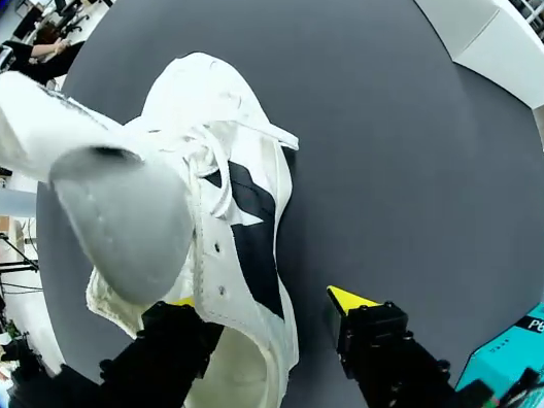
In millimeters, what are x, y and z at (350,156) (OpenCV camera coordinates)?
(67, -41, 174)

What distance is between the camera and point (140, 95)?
197mm

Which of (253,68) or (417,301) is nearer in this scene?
(417,301)

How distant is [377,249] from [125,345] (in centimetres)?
30.1

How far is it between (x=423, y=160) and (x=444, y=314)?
165 mm

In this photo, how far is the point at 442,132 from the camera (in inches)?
6.67

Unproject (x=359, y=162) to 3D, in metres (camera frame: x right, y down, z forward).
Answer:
(0.075, -0.036, 0.173)

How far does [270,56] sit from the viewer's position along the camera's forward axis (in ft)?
0.619

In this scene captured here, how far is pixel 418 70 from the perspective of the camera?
0.177m

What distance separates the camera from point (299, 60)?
186 millimetres

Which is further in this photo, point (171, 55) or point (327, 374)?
point (171, 55)

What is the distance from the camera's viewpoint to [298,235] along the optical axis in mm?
172

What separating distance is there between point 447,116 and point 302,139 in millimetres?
178

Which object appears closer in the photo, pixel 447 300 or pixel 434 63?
pixel 447 300

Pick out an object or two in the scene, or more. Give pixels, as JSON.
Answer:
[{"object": "shoe", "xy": [231, 224]}]

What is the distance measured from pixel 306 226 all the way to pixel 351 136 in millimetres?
89

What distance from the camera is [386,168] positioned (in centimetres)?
17.1

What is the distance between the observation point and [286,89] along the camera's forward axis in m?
0.184
